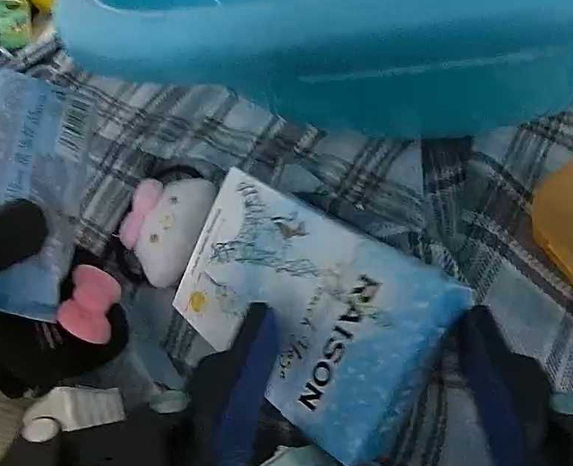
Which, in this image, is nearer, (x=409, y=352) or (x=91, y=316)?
(x=409, y=352)

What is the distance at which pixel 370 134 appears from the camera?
16.7 cm

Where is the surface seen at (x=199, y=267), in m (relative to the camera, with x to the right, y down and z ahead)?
(-0.029, 0.012, 0.150)

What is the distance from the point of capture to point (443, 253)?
133mm

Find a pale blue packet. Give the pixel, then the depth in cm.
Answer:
(16,146), 13.1 cm

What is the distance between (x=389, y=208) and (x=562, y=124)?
7.9cm

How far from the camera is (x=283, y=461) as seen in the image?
103mm

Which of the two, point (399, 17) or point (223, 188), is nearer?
point (399, 17)

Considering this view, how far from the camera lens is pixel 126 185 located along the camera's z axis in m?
0.229

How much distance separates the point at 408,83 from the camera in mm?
119

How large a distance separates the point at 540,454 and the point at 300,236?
83mm

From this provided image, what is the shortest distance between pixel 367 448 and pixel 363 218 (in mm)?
76

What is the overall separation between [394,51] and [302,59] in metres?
0.017

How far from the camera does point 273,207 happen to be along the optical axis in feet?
0.444

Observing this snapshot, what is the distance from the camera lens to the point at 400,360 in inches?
4.02

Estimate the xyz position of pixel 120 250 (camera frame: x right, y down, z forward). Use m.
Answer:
(-0.080, 0.009, 0.210)

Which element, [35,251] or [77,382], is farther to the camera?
[77,382]

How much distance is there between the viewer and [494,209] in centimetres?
14.5
